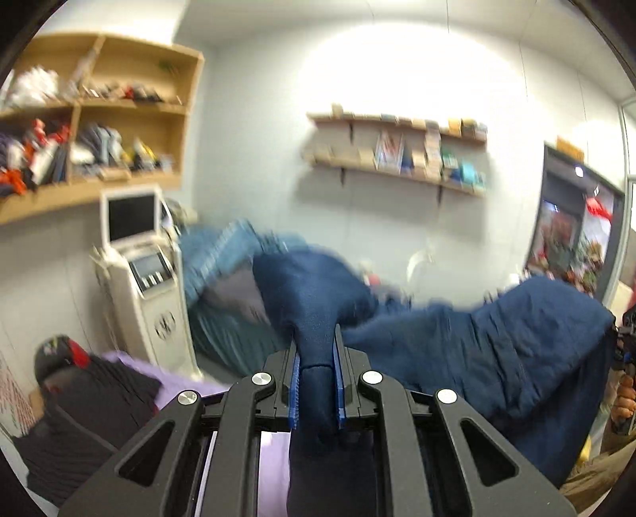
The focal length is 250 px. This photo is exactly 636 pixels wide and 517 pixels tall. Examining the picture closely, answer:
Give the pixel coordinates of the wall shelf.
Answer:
[397,174]

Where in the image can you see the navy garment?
(516, 350)

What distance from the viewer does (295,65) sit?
1.591 m

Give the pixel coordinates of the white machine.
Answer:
[139, 274]

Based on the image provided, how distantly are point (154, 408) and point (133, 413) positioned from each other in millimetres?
65

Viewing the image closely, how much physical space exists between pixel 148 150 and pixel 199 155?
1354 millimetres

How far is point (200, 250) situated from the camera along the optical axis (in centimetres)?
165.5

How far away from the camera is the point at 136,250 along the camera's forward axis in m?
1.039

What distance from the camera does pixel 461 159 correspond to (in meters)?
1.341

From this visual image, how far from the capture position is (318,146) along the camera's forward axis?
170.4 centimetres

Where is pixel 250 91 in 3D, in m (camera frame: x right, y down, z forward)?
(-0.651, -1.656, 1.825)

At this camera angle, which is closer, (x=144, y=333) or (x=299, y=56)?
(x=144, y=333)

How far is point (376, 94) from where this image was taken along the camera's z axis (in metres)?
1.437

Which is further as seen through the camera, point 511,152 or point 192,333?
point 192,333

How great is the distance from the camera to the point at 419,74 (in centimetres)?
125.9

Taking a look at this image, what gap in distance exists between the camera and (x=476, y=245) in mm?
1456

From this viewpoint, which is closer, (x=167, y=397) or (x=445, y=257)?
(x=167, y=397)

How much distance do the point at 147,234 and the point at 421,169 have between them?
1.635 meters

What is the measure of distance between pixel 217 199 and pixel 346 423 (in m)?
2.588

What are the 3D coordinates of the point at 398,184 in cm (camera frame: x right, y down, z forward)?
(55.2, -57.1, 158.5)
